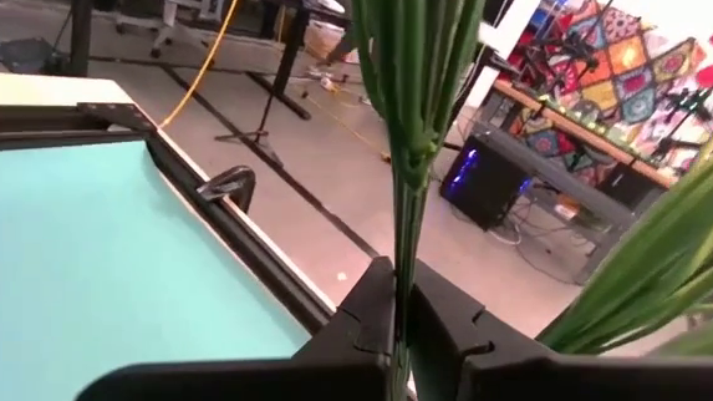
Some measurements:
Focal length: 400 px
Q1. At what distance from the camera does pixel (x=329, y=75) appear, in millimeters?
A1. Close to 4498 mm.

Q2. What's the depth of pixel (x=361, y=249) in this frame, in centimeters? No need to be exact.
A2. Pixel (x=361, y=249) sits about 205 cm away.

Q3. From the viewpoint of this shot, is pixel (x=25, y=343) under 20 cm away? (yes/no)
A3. No

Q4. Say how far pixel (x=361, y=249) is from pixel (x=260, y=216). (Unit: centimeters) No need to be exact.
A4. 52 cm or so.

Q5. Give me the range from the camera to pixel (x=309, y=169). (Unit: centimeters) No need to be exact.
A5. About 251 cm from the camera.

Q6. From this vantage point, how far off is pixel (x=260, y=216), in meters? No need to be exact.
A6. I'd estimate 1.94 m.

